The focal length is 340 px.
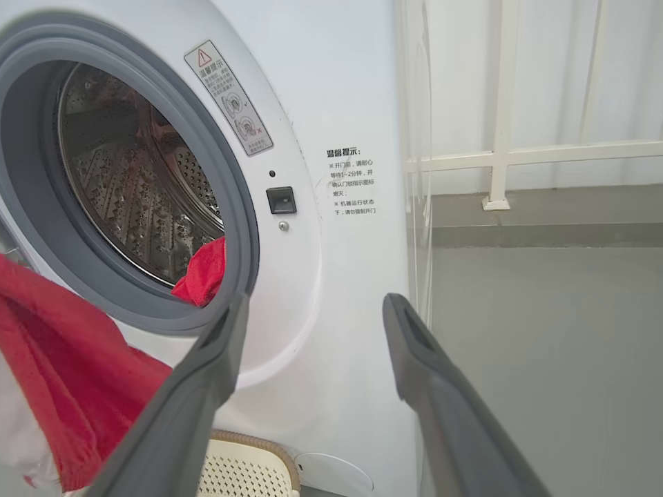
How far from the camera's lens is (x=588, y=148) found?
854 mm

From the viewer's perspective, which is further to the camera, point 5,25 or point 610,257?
point 610,257

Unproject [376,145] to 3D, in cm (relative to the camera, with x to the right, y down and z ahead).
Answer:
(2.6, -6.0, 19.9)

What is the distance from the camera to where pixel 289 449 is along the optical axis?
40.2 cm

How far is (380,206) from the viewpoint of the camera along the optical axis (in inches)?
8.54

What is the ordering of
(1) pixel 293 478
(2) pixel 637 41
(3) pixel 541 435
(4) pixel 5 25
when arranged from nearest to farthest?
1. (4) pixel 5 25
2. (1) pixel 293 478
3. (3) pixel 541 435
4. (2) pixel 637 41

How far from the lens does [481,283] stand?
2.721 ft

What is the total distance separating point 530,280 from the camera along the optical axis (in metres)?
0.814

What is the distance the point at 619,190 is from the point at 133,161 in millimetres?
1202

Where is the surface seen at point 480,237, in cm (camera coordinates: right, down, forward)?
(39.1, -2.9, 92.1)

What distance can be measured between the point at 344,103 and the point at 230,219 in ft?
0.440

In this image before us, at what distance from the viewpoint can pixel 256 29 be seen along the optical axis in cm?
18.4

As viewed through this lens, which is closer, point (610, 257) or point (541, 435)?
point (541, 435)

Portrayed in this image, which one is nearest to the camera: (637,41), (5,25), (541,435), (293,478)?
(5,25)

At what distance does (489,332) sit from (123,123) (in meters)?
0.775

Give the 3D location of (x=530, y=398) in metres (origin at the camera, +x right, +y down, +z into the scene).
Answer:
(0.316, 0.240, 0.555)

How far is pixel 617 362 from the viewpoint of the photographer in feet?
1.945

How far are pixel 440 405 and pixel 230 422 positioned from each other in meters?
0.419

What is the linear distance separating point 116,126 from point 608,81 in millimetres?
1043

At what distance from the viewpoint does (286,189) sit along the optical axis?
0.803ft

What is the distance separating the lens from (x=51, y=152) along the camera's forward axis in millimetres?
359

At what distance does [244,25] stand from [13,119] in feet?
0.946

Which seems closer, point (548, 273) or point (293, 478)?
point (293, 478)
